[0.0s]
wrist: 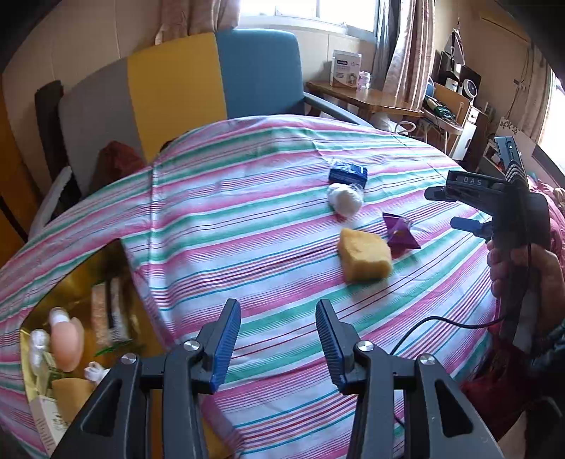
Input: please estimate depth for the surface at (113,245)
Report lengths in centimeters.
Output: 22 centimetres.
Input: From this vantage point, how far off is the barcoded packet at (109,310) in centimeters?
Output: 19 centimetres.
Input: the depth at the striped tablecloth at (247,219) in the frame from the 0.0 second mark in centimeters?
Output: 32 centimetres.
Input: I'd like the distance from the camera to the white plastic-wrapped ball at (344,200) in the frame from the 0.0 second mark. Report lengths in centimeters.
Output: 32 centimetres.
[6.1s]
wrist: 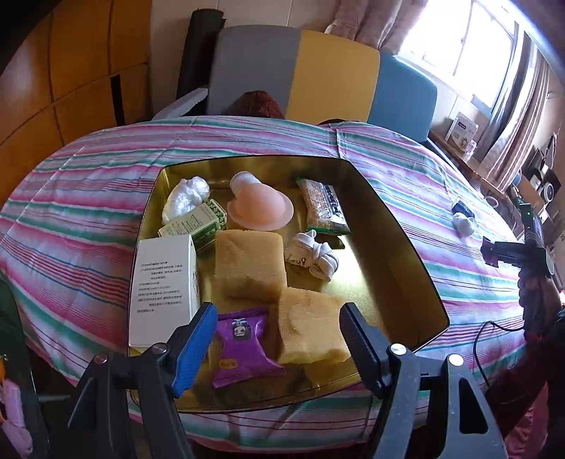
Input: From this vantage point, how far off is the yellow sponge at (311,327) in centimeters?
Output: 16 centimetres.
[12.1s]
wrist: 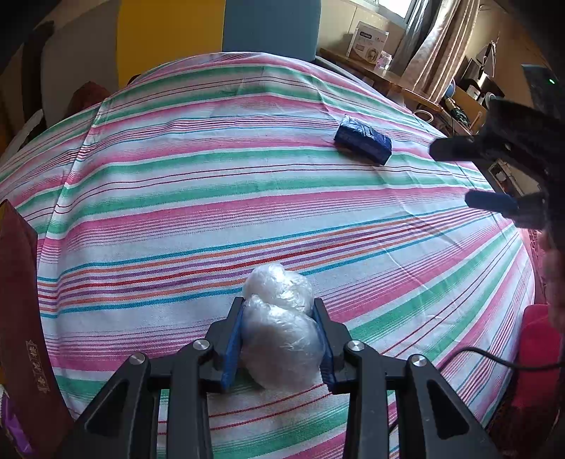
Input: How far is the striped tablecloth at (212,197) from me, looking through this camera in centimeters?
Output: 16 centimetres.
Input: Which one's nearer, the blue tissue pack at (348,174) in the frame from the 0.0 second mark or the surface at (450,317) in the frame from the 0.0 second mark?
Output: The surface at (450,317) in the frame from the 0.0 second mark.
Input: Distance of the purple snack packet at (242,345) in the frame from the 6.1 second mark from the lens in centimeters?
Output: 14 centimetres.
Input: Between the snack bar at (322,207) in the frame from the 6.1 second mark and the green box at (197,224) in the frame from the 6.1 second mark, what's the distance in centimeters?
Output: 15 centimetres.
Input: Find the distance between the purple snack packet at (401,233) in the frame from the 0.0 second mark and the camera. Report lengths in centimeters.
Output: 27 centimetres.
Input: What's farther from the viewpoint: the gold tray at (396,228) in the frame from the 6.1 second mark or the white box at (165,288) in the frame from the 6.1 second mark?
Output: The gold tray.
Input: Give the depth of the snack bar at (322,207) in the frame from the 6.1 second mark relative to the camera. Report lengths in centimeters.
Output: 26 centimetres.
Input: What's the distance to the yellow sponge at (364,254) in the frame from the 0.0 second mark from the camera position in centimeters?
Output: 24 centimetres.
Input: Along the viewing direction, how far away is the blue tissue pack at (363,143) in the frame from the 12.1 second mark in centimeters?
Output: 23 centimetres.
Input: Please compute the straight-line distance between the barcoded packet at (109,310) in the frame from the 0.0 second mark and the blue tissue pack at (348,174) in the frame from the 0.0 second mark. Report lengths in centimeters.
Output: 42 centimetres.
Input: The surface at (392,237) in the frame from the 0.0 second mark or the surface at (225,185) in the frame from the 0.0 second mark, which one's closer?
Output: The surface at (392,237) in the frame from the 0.0 second mark.
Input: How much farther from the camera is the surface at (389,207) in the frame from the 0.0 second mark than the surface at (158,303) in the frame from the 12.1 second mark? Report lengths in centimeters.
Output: 24 centimetres.
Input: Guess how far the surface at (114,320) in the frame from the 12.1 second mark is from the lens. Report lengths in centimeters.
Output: 10 centimetres.
